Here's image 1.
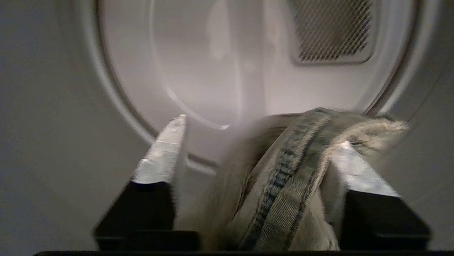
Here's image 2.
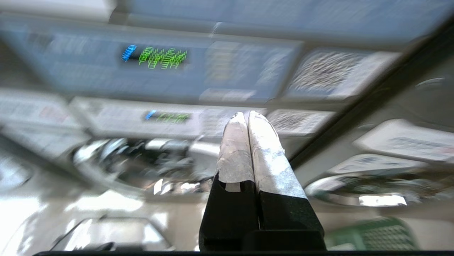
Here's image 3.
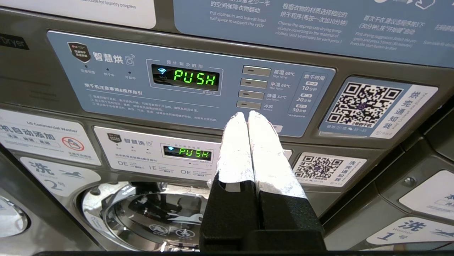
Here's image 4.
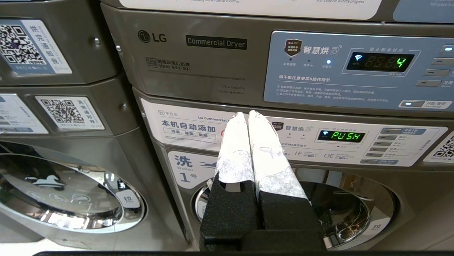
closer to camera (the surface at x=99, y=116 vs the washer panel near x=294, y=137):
the washer panel near x=294, y=137
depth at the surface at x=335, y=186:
20 in
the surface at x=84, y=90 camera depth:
16 in
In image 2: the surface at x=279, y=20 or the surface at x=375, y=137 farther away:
the surface at x=375, y=137
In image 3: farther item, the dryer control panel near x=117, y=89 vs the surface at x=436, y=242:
the surface at x=436, y=242
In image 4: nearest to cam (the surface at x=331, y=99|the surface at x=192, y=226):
the surface at x=331, y=99
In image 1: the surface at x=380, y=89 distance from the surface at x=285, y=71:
8 in
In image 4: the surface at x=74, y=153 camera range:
21 in
